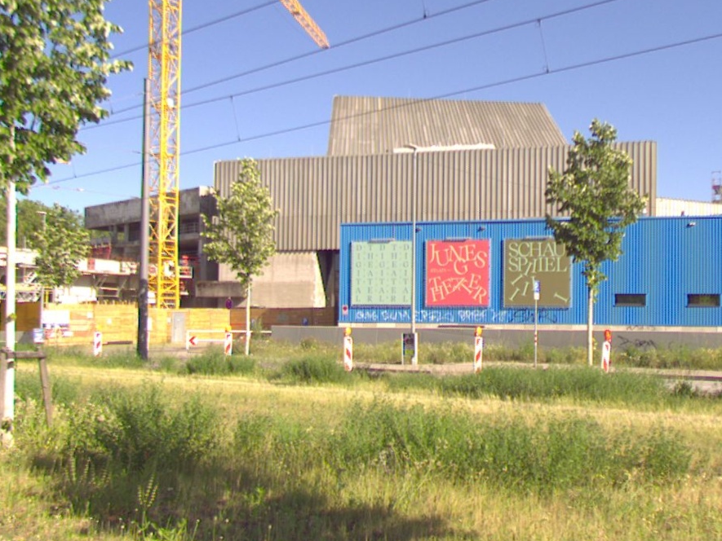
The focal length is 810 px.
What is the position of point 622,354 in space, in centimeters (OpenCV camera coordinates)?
(1058, 327, 3207)

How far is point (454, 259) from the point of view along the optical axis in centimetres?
5367

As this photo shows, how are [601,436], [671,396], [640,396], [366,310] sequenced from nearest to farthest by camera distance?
[601,436] < [671,396] < [640,396] < [366,310]

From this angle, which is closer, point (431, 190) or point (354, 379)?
point (354, 379)

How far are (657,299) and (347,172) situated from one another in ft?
120

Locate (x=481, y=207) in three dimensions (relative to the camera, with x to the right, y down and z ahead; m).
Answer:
(11.03, -5.57, 73.35)

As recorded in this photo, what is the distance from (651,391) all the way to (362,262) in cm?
4151

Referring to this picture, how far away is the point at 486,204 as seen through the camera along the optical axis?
73222mm

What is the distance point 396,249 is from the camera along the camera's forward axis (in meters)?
55.1

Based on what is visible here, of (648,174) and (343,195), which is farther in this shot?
(343,195)

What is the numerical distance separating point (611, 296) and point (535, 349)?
62.2ft

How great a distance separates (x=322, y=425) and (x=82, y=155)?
4.72 metres

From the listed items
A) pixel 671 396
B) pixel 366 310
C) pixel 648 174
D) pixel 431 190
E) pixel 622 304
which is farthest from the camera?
pixel 431 190

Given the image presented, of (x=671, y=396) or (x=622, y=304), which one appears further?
(x=622, y=304)

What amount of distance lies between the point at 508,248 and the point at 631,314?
8.81 meters

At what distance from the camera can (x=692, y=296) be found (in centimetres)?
4850

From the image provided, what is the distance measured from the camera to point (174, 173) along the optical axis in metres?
78.0

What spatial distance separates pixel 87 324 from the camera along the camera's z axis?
56196mm

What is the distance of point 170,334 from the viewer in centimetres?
6139

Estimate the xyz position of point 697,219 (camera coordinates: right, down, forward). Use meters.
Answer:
(20.68, -3.09, 48.73)

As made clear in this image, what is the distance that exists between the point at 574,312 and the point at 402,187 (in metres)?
28.7

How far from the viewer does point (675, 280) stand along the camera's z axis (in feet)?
160

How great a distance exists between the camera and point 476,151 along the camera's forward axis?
77722 millimetres
